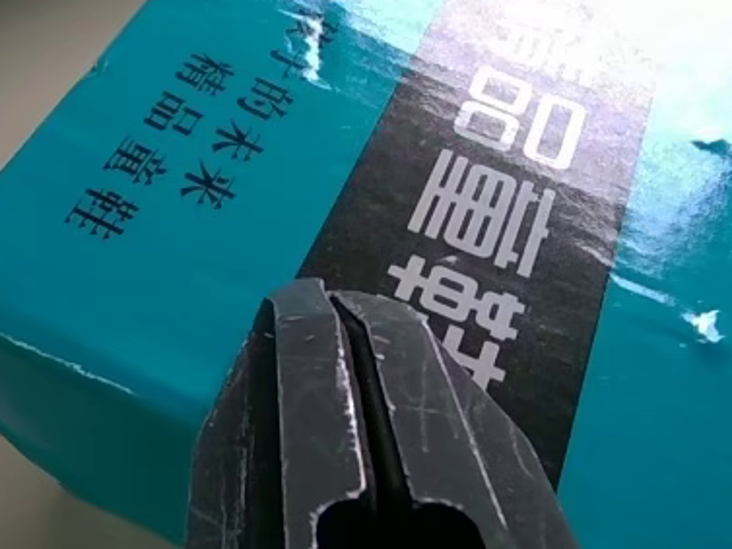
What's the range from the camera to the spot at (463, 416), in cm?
7.2 cm.
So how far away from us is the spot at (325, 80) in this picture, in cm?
13.9 cm.
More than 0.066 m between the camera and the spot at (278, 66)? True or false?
True.
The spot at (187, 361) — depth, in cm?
10.6 cm.
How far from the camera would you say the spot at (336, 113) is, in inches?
5.3 in.
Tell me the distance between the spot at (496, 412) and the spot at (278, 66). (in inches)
3.5 in.
